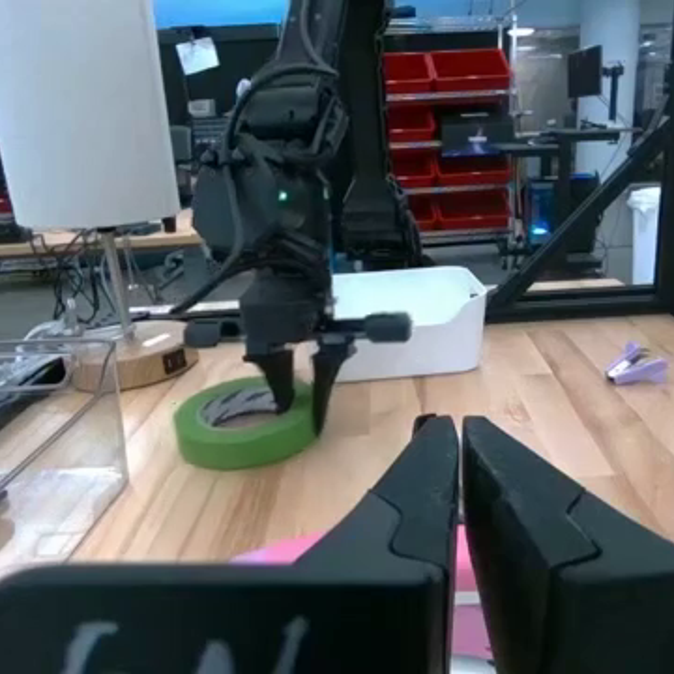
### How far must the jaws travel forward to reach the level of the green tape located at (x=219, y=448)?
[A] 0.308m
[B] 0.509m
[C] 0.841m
[A]

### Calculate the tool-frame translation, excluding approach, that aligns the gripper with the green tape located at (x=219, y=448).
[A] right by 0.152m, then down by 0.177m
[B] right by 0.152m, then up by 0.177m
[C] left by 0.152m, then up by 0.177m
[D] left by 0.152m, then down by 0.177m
[D]

